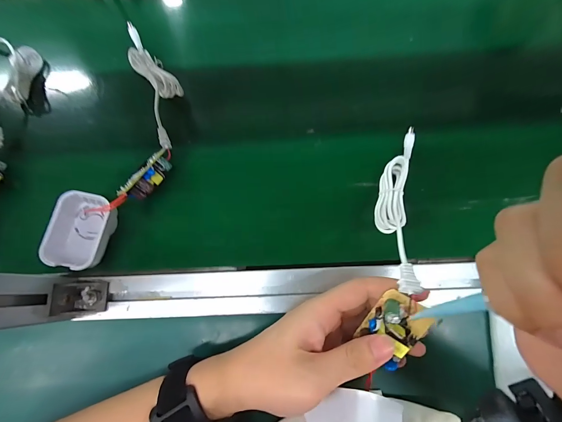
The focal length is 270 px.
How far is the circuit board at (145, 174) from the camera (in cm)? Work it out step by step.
Edge pixels: (164, 148), (117, 196)
Actual size ≈ 6.9 cm
Apparent size = √((164 − 117)² + (196 − 148)²) = 67 px
Depth = focal length × actual size ÷ apparent size = 270 × 6.9 ÷ 67 = 27.8 cm
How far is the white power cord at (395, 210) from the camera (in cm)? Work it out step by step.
Edge pixels: (409, 128), (417, 295)
Actual size ≈ 15.7 cm
Apparent size = √((417 − 409)² + (295 − 128)²) = 167 px
Depth = focal length × actual size ÷ apparent size = 270 × 15.7 ÷ 167 = 25.4 cm
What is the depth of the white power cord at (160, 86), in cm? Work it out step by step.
Edge pixels: (127, 24), (171, 144)
Actual size ≈ 15.3 cm
Apparent size = √((171 − 127)² + (144 − 24)²) = 128 px
Depth = focal length × actual size ÷ apparent size = 270 × 15.3 ÷ 128 = 32.3 cm
